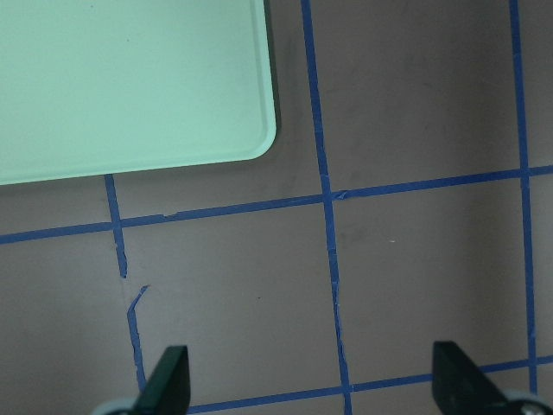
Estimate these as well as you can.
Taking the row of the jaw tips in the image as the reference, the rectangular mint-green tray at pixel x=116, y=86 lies above it.
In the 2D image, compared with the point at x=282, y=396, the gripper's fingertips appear higher.
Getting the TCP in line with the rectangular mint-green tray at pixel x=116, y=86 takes 19.2cm left and 16.2cm up.
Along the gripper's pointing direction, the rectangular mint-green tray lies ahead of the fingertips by 29.3cm.
